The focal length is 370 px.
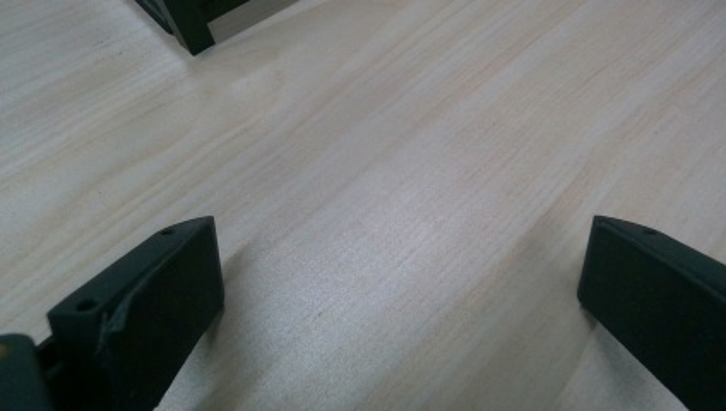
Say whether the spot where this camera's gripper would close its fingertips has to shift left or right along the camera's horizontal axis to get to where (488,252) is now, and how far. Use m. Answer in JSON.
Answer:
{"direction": "right", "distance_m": 0.026}

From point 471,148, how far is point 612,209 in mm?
45

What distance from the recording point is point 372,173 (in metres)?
0.116

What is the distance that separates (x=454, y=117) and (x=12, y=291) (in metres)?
0.139

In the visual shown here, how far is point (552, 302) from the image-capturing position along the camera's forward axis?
0.324 feet

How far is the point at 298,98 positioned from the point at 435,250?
0.070 metres

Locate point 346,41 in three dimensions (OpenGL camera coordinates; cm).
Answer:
(-0.6, 6.3, -14.2)

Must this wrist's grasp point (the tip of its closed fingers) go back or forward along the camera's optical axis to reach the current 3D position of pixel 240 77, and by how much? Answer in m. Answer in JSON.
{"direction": "forward", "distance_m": 0.020}

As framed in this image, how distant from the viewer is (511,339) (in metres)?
0.095

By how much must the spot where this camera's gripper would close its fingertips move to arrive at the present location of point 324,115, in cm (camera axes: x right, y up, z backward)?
(-2.3, 3.8, -1.3)

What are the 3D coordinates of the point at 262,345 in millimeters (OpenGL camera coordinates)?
(-25, -35, -94)

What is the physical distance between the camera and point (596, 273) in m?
0.080

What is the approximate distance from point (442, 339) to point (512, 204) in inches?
1.80

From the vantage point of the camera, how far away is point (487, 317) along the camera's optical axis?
0.097m

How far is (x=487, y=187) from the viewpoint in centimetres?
11.4

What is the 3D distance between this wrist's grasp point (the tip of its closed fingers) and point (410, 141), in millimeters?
30

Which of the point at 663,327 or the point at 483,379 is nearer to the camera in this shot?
the point at 663,327

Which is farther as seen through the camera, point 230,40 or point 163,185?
point 230,40

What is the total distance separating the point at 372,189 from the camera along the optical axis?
0.373 feet

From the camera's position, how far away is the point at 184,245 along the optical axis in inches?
2.66

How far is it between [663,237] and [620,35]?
0.112m

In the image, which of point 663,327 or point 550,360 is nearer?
point 663,327

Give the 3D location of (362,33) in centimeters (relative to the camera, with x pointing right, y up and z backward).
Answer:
(0.0, 6.7, -14.4)

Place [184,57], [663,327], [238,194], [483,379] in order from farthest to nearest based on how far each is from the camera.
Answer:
1. [184,57]
2. [238,194]
3. [483,379]
4. [663,327]

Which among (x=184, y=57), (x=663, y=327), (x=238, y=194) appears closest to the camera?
(x=663, y=327)

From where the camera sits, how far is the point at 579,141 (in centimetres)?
12.2
